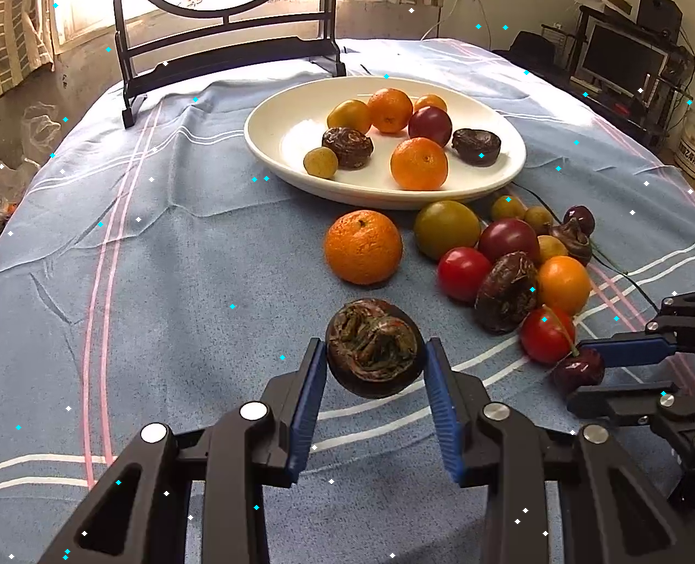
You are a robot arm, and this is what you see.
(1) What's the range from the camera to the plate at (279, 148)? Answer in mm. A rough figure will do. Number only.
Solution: 282
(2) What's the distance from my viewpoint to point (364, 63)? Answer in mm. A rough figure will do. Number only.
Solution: 521
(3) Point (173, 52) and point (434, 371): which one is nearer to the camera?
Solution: point (434, 371)
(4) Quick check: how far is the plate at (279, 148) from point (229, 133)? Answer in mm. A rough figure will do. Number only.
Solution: 92
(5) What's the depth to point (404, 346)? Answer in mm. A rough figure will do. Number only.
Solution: 112
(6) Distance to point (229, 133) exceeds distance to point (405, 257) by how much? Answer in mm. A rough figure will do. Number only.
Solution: 117
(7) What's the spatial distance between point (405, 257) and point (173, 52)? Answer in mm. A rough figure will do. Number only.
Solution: 1211
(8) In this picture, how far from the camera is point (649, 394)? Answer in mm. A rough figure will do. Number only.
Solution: 96
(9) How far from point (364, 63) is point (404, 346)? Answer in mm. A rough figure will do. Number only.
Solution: 588
